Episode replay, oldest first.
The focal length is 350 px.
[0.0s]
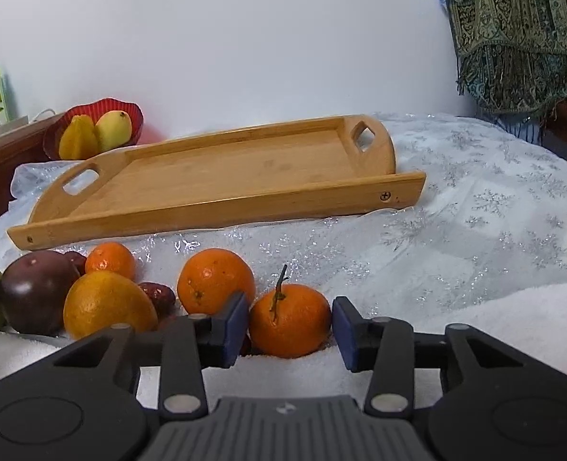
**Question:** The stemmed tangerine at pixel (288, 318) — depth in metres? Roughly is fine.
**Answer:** 0.15 m.

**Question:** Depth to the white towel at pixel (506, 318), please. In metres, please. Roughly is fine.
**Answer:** 0.13 m.

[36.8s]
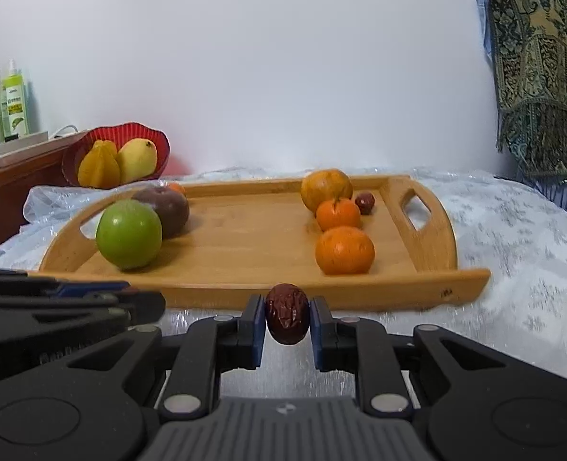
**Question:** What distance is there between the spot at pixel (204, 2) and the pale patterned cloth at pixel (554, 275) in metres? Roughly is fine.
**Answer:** 0.76 m.

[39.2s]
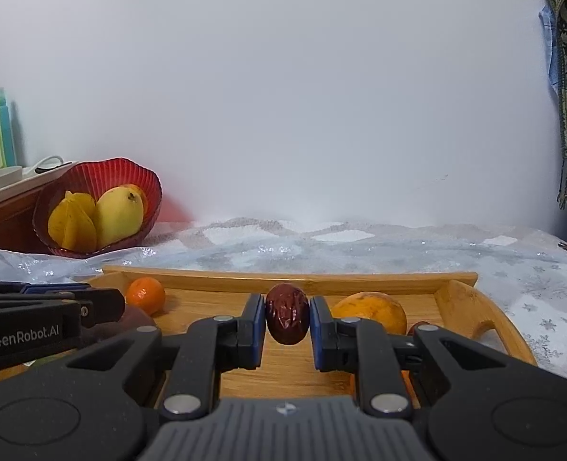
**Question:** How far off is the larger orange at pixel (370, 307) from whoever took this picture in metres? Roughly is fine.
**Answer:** 0.21 m.

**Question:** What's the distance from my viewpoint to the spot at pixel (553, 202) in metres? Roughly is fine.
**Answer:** 0.53 m.

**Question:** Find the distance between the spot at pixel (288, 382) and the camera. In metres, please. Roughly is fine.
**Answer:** 0.22 m.

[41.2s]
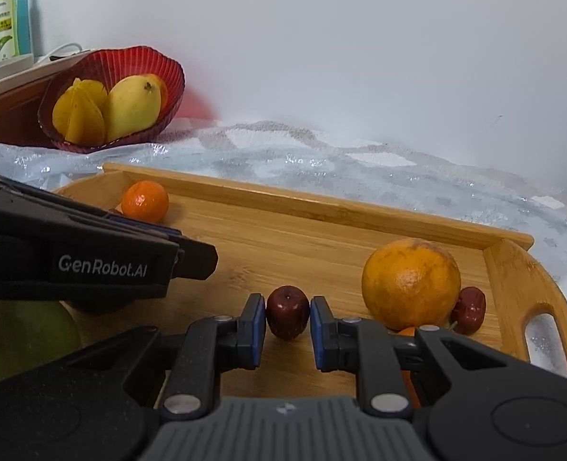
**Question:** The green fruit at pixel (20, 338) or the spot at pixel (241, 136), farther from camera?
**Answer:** The spot at pixel (241, 136).

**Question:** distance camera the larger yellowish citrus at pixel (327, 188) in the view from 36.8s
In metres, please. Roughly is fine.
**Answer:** 0.34 m.

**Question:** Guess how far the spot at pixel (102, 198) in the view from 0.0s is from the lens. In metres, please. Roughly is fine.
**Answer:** 0.36 m.

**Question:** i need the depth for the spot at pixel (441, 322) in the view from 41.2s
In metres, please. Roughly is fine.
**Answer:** 0.16 m.

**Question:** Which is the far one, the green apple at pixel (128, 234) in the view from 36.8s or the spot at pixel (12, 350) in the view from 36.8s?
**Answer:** The green apple at pixel (128, 234) in the view from 36.8s.

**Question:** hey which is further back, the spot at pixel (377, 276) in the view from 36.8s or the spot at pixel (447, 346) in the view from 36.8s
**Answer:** The spot at pixel (377, 276) in the view from 36.8s.

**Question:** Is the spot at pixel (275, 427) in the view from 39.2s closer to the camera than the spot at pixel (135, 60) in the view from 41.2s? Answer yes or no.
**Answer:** Yes.

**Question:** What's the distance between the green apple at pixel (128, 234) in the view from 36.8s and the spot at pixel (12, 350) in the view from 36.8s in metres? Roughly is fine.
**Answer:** 0.21 m.

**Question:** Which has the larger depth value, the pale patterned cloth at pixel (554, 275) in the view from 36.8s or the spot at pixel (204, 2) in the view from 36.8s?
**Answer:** The spot at pixel (204, 2) in the view from 36.8s.

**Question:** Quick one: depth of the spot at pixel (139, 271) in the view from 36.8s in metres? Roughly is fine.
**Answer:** 0.28 m.

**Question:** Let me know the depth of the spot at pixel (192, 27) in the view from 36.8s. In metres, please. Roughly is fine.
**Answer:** 0.65 m.

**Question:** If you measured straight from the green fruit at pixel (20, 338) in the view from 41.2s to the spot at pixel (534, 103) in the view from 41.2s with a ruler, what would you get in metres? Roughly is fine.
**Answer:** 0.63 m.

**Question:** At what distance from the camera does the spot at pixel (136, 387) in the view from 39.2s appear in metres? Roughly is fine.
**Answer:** 0.07 m.

